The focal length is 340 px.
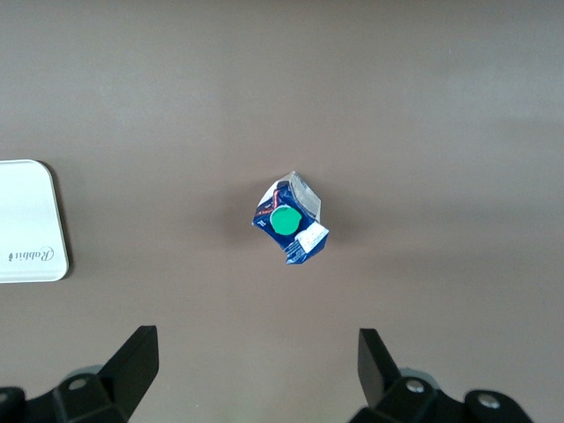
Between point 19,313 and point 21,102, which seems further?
point 19,313

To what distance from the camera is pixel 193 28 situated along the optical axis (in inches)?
20.66

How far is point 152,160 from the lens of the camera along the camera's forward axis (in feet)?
1.879

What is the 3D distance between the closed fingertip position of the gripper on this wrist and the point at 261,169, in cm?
42.6

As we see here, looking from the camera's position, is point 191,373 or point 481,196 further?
point 191,373

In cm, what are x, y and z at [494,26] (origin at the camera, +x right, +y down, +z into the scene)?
(31.7, -28.0, 50.8)

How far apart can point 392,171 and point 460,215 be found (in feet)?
0.458

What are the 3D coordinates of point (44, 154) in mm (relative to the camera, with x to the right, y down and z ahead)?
(-410, -100, 577)

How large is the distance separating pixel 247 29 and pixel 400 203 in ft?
1.214

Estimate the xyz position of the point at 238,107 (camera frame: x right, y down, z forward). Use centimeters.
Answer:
(-7.4, -17.0, 54.8)

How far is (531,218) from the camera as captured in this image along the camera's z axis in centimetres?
56.8

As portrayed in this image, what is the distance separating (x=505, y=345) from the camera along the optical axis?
62.0cm

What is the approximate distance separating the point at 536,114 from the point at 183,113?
0.561 meters

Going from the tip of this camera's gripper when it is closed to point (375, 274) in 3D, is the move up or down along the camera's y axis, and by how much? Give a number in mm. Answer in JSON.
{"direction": "down", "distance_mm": 49}

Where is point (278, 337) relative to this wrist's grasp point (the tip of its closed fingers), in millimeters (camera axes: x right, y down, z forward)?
(1, 174, 472)

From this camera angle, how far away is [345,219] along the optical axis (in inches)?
22.88

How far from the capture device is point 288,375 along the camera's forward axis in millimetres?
653

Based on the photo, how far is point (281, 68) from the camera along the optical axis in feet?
1.748

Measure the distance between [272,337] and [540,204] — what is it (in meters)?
0.516

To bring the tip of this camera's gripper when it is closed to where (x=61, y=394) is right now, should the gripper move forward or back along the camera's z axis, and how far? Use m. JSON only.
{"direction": "back", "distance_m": 0.064}

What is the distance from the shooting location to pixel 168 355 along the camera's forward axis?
65.4 cm

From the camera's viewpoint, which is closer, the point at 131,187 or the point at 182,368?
the point at 131,187

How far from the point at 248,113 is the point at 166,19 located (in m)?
0.189

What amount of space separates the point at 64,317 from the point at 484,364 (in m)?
0.796

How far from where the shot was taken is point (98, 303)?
635 mm
